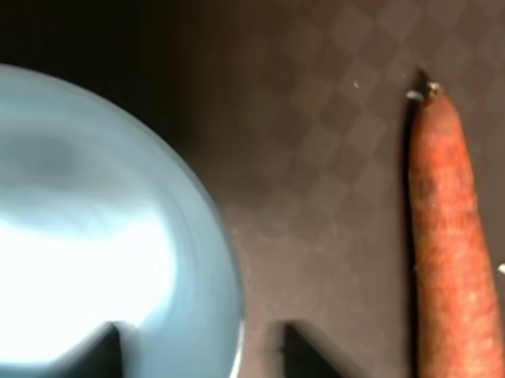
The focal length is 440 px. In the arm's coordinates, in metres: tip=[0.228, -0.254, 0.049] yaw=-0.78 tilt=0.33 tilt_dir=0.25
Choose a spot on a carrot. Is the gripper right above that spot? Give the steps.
Carrot: pixel (462, 361)
Going straight down, the gripper lands at: (167, 260)
Gap right in the image: about 0.095 m
Gap up in the image: about -0.032 m
Image right, in the arm's axes = (cos(yaw), sin(yaw)) = (cos(-0.78), sin(-0.78)) = (0.711, -0.703)
Image up, in the arm's axes = (-sin(yaw), cos(yaw)) = (0.703, 0.711)
Move = gap right * image right + gap up * image up = 0.095 * (0.711, -0.703) + (-0.032) * (0.703, 0.711) = (0.045, -0.090) m
Target = tip + move = (0.228, -0.254) + (0.045, -0.090) = (0.273, -0.344) m
Length of the move = sqrt(0.045^2 + (-0.090)^2) = 0.101 m
Lined up (within 0.02 m)? 0.101 >= 0.02, so no
